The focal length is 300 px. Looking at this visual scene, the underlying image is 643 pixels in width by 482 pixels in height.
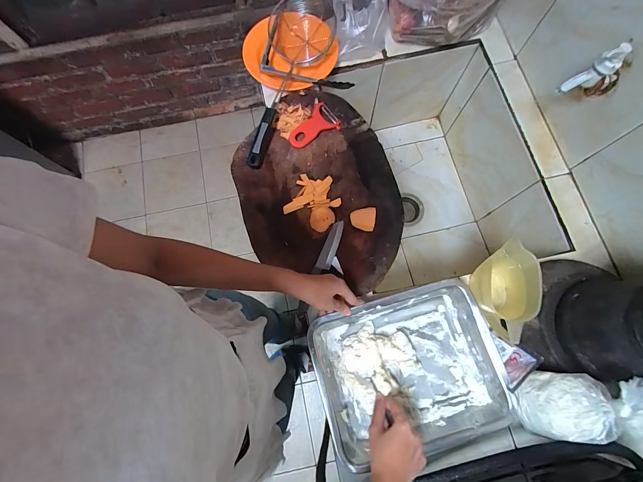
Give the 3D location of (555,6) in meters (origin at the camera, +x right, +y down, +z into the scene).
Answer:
(0.453, -0.455, 0.592)

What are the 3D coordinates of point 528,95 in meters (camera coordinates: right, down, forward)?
(0.451, -0.318, 0.666)

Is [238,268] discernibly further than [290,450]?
No

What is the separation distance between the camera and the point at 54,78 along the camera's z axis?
116.6cm

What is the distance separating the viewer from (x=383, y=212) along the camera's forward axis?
23.27 inches

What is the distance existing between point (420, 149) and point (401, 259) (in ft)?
1.221

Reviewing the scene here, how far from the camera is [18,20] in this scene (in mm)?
972

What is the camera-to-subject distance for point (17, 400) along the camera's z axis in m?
0.145

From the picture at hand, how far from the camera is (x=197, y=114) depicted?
1493 mm

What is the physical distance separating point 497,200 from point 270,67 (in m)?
0.640

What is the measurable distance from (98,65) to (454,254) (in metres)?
1.455

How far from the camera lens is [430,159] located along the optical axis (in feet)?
3.125

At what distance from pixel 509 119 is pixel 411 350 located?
570 millimetres

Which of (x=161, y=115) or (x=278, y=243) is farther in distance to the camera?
(x=161, y=115)

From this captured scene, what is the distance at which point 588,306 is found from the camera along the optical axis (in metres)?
0.456

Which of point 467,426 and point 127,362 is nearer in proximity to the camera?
point 127,362

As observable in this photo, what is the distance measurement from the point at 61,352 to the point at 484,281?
0.562 metres

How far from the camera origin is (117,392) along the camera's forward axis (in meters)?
0.182

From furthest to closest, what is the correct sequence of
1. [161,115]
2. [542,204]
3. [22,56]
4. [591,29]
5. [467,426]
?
[161,115]
[22,56]
[542,204]
[591,29]
[467,426]

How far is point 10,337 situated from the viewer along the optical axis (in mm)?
152

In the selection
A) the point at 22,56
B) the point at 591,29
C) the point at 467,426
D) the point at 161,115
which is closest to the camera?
the point at 467,426

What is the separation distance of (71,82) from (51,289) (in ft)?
4.817

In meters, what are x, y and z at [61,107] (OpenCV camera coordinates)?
(-1.098, -0.565, 1.265)
